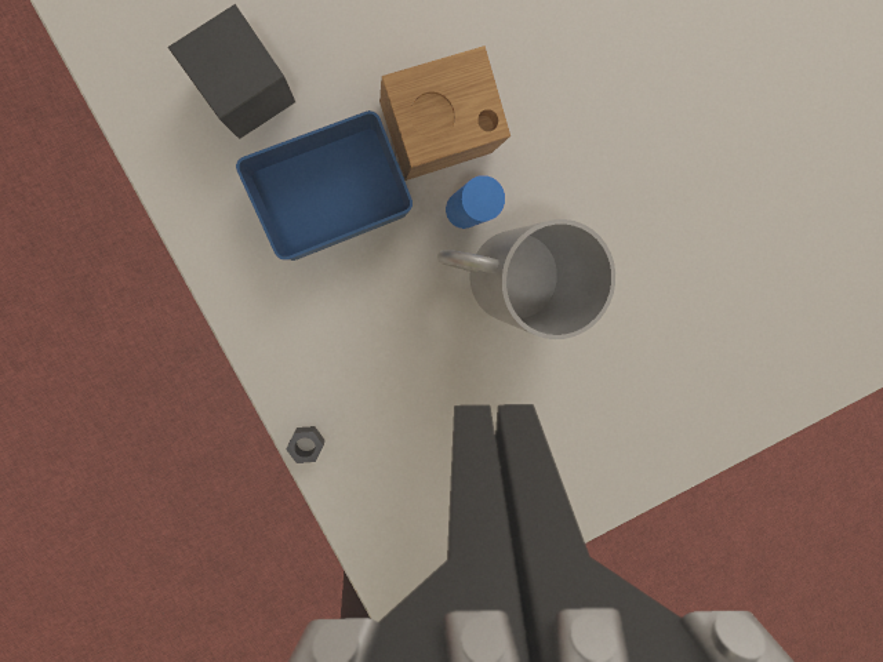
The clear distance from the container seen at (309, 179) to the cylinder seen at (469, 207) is 0.031 m.
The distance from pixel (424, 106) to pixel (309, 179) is 0.105 m.
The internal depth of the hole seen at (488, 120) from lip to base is 0.014 m.
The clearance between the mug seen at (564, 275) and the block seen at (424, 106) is 0.060 m.
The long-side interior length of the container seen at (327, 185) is 0.100 m.
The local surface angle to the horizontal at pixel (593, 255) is 90 deg.
